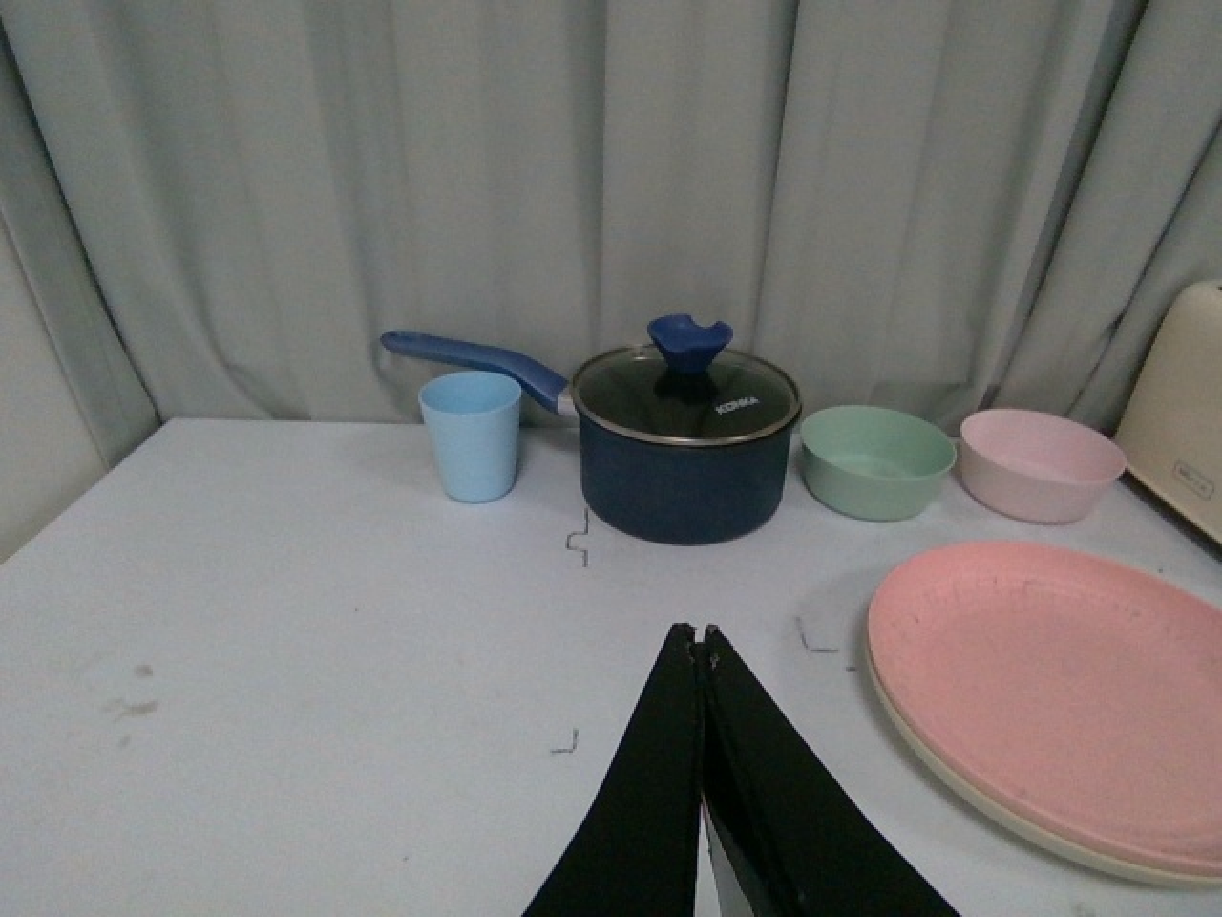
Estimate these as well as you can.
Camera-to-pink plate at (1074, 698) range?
The pink plate at (1074, 698) has a depth from the camera of 0.42 meters.
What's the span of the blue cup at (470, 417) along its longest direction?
The longest side of the blue cup at (470, 417) is approximately 0.10 meters.
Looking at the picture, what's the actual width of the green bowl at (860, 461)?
Side to side, the width of the green bowl at (860, 461) is about 0.11 meters.
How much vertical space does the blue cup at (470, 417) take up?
The blue cup at (470, 417) rises 0.08 meters from the work surface.
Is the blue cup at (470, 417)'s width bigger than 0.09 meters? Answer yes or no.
no
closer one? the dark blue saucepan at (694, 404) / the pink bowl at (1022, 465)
The dark blue saucepan at (694, 404) and the pink bowl at (1022, 465) differ in depth, and the closer of them is the dark blue saucepan.
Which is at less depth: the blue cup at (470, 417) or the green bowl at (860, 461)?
Between the blue cup at (470, 417) and the green bowl at (860, 461), the one more in the foreground is the blue cup.
